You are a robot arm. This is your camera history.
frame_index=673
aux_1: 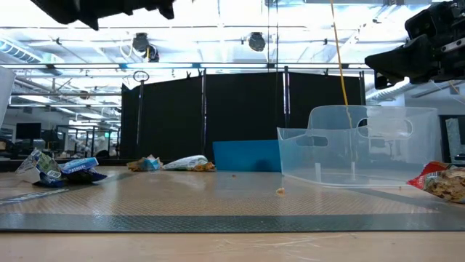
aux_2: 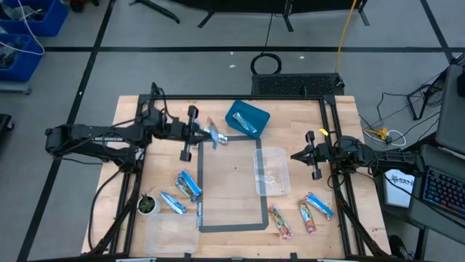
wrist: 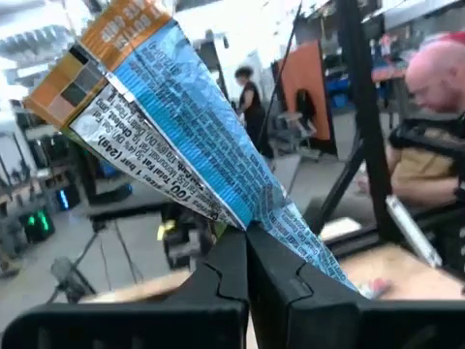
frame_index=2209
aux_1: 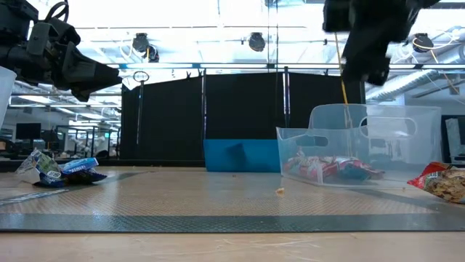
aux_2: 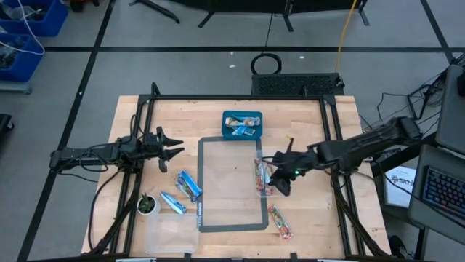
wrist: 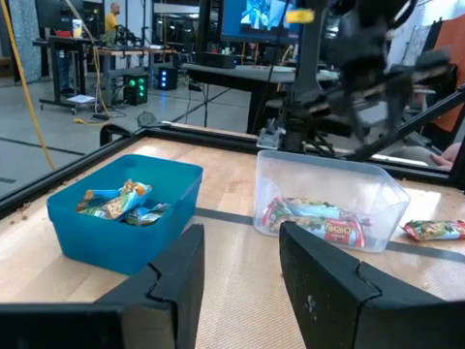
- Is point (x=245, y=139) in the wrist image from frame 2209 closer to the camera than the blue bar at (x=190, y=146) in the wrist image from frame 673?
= No
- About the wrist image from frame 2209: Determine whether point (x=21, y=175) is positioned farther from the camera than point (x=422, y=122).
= Yes
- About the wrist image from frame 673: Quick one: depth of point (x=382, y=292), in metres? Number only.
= 0.55
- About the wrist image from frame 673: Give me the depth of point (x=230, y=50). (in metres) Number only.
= 4.56
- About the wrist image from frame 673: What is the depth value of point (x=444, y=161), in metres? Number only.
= 1.15
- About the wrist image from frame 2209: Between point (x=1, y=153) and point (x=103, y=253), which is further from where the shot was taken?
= point (x=1, y=153)
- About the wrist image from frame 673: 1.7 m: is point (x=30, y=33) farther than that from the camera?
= Yes
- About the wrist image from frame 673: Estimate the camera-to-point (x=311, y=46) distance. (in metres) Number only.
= 4.11
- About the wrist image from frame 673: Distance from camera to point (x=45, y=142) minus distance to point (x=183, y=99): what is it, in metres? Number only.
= 4.42
